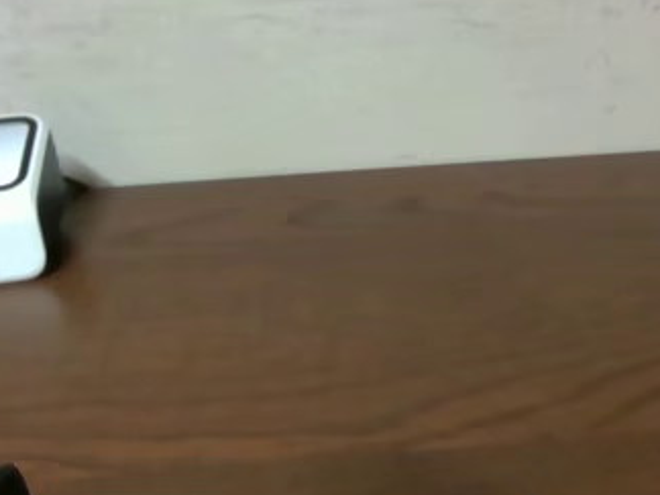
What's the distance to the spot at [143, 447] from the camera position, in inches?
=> Maybe 13.1 in.
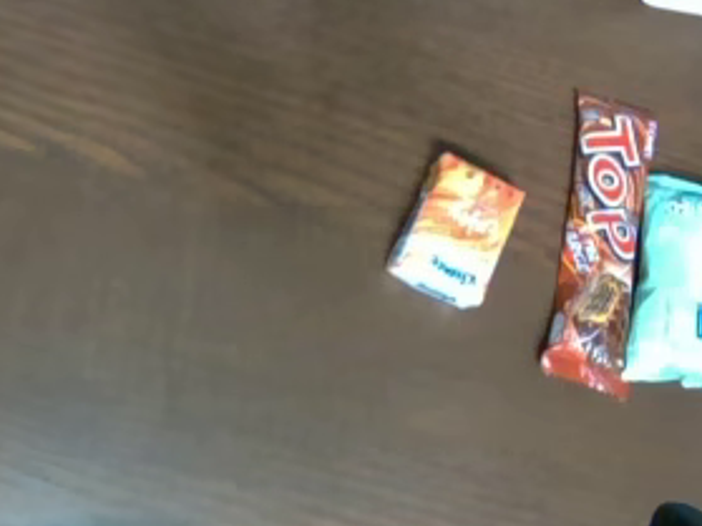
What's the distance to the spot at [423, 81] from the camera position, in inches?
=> Maybe 20.1 in.
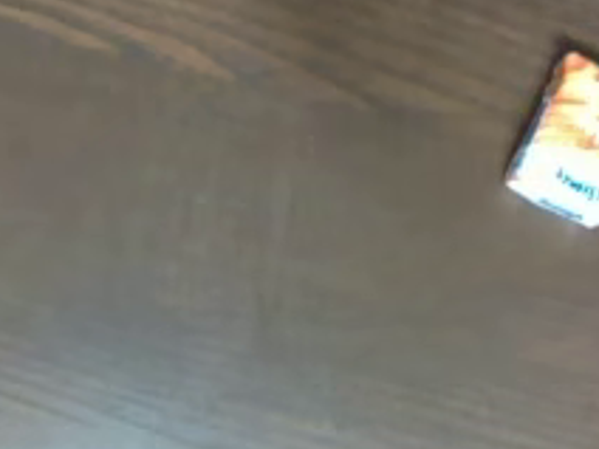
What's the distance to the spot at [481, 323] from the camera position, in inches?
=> Maybe 18.2 in.
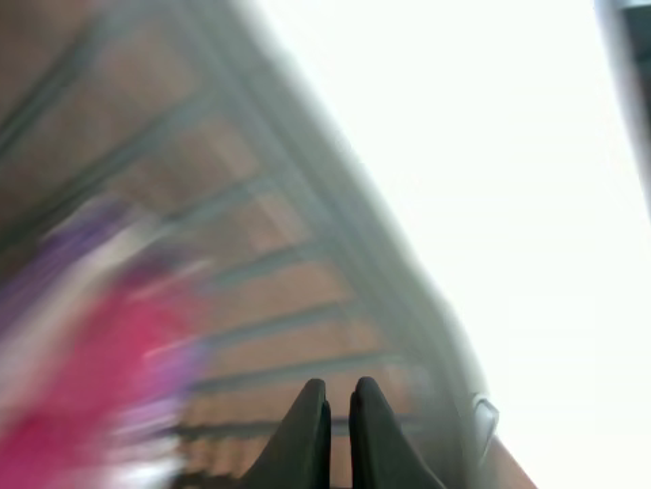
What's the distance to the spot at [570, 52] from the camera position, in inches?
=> Maybe 15.8 in.
